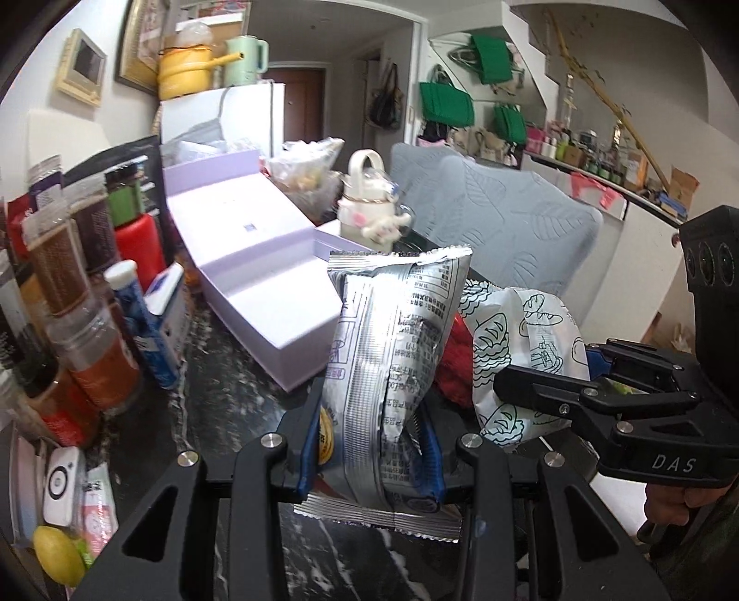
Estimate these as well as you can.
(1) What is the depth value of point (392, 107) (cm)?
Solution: 188.9
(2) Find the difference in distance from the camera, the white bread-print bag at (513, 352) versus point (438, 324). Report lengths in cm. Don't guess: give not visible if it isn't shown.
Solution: 3.1
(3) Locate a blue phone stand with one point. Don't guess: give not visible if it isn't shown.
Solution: not visible
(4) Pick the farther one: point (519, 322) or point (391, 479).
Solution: point (519, 322)
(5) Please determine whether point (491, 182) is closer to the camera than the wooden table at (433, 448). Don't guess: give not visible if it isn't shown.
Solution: not visible
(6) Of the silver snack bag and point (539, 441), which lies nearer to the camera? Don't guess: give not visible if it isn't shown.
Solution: silver snack bag
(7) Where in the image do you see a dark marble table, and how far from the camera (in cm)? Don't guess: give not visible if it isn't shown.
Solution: (222, 416), 24.1 cm
